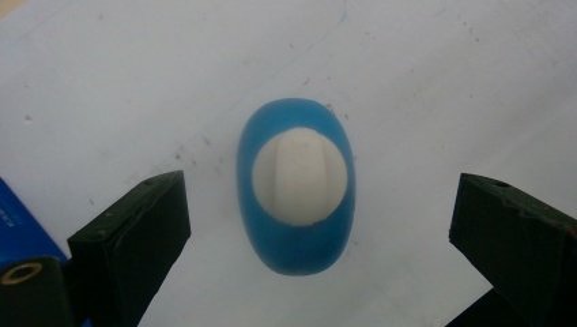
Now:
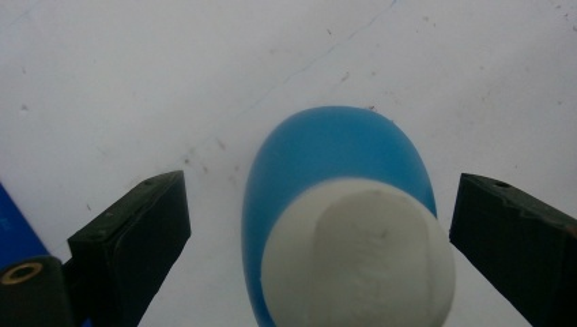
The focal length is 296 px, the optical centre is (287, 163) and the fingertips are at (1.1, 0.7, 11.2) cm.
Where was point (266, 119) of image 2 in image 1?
[243, 118]
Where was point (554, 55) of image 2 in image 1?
[464, 59]
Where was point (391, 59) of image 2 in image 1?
[342, 66]
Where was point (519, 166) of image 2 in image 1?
[445, 147]
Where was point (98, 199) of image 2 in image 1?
[100, 194]
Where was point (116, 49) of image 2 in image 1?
[110, 64]
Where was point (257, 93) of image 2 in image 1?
[235, 97]
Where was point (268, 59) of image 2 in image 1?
[242, 69]
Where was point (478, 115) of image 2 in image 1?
[412, 108]
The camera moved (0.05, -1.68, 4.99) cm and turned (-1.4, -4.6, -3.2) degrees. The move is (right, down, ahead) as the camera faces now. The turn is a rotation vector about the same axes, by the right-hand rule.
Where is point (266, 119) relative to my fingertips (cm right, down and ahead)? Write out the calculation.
Match in image 1: (243, 118)
Lens distortion: small
With the camera's turn undone = (243, 118) rotated by (1.4, 4.6, 3.2) degrees = (270, 109)
Parallax in y = 109 - 119 = -10 px
Pixels from centre = 109 - 163 = -54 px
Depth = (focal length · move down - pixels from centre · move ahead) / parallax = (296 · (-1.68) - (-54) · 4.99) / (-10) = (-497.28 - (-269.46)) / (-10) = -227.82 / (-10) = 22.8 cm
Right of the camera = (x - centre x) · depth / focal length = (266 - 287) · 22.8 / 296 = -1.6 cm
Down from the camera = (y - centre y) · depth / focal length = (119 - 163) · 22.8 / 296 = -3.4 cm
Offset = (right, down, depth) - fingertips = (-1.6, -3.4, 22.8) - (1.1, 0.7, 11.2) = (-2.7, -4.1, 11.6) cm
Between the fingers? no
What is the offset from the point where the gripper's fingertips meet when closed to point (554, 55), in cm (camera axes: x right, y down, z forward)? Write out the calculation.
Match in image 1: (464, 59)
Lens distortion: small
With the camera's turn undone = (464, 59) rotated by (1.4, 4.6, 3.2) degrees = (506, 56)
Parallax in x = 506 - 554 = -48 px
Pixels from centre = 506 - 287 = 219 px
Depth = (focal length · move right - pixels from centre · move ahead) / parallax = (296 · 0.05 - 219 · 4.99) / (-48) = (14.8 - 1092.81) / (-48) = -1078.01 / (-48) = 22.5 cm
Right of the camera ≈ 20.5 cm
Down from the camera ≈ -8.3 cm
Offset = (right, down, depth) - fingertips = (20.5, -8.3, 22.5) - (1.1, 0.7, 11.2) = (19.4, -9.0, 11.3) cm
Between the fingers? no
